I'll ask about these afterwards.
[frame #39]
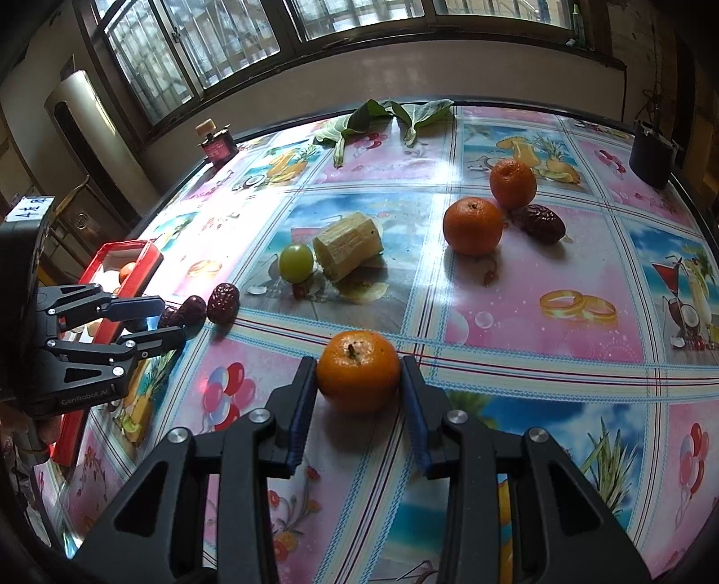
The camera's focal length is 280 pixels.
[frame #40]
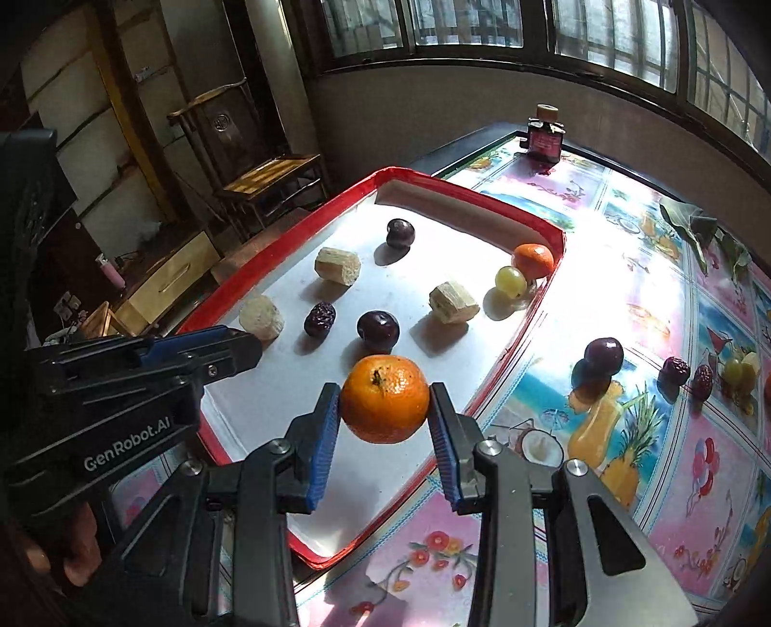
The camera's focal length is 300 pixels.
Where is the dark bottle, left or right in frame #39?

Left.

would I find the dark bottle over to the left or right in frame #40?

Right.

